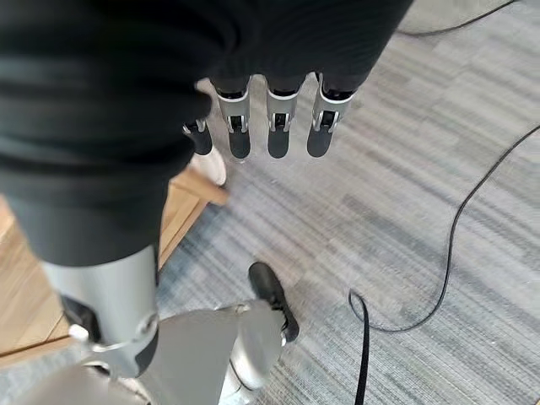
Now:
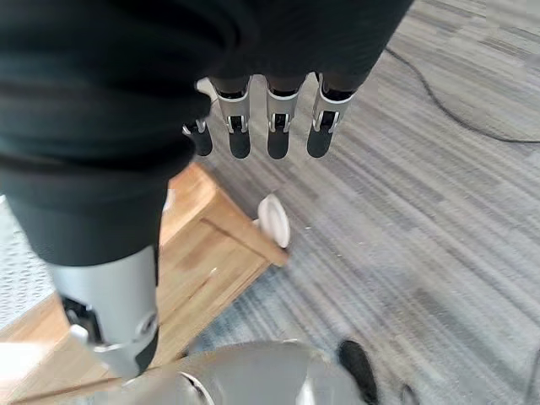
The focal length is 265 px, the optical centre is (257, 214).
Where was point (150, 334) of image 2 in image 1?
on the gripper
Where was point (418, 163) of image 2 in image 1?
hidden
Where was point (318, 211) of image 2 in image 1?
hidden
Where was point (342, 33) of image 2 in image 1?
on the gripper
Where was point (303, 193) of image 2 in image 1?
hidden
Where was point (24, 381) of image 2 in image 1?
out of view
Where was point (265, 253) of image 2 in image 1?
[195, 191]
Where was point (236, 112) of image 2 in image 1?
on the gripper
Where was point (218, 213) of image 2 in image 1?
hidden
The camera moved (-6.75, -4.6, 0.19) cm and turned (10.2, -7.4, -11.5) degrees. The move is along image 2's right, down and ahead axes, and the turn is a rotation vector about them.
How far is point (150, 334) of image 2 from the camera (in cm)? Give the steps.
In image 1: it moves with the camera, so can't triangulate
Estimated depth ≈ 8.0 cm
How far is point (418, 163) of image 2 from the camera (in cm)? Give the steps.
In image 1: hidden, so can't triangulate
Estimated depth ≈ 63.8 cm
